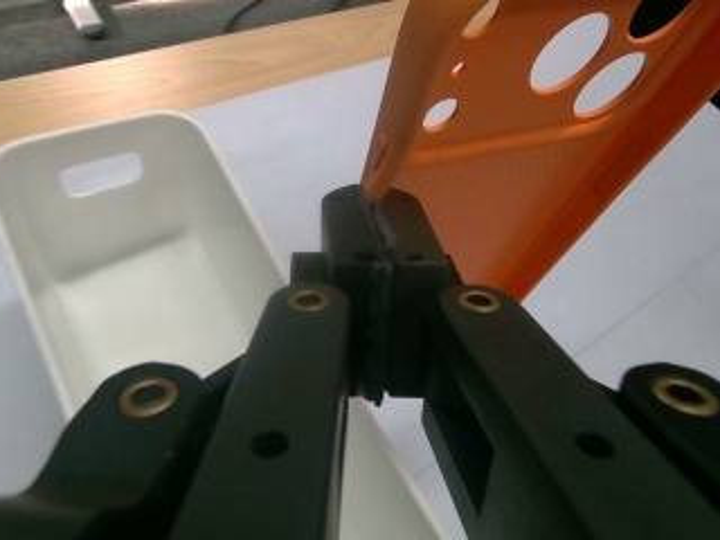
Input: The point at (253, 300) or the orange phone case seen at (574, 145), farther from camera?
Output: the point at (253, 300)
Input: Where along the depth axis is the point at (93, 57), counting from the camera? Write numbers in words.
Output: one hundred twenty-three centimetres
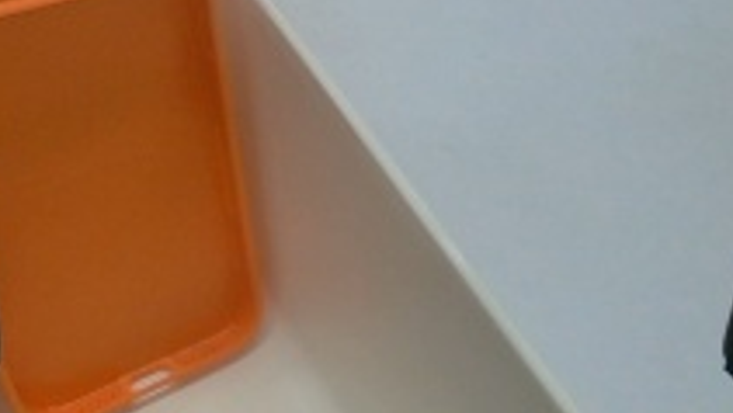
Input: Where along the depth axis is the phone case seen at (53, 189), counting from the camera? Write numbers in words.
Output: seventeen centimetres
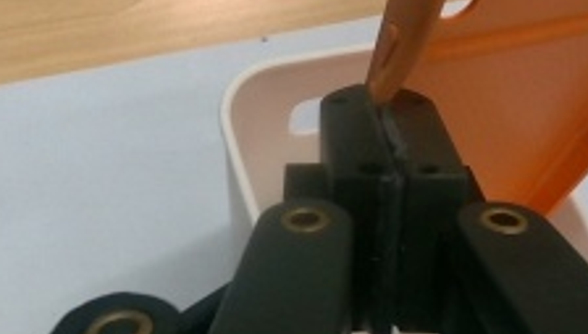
Input: Where along the depth axis is the phone case seen at (565, 38), counting from the camera? Write numbers in words.
Output: twelve centimetres
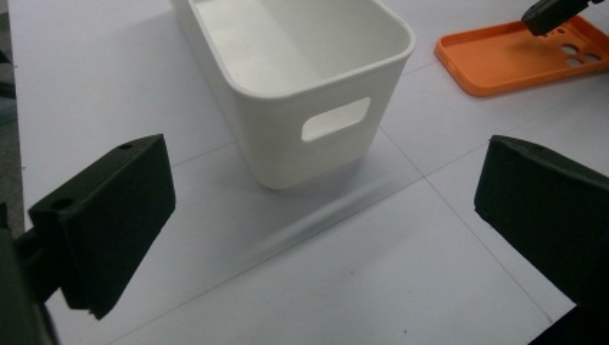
Input: Where along the depth axis is the case seen at (517, 61), counting from the camera? Write numbers in words.
Output: twenty-nine centimetres
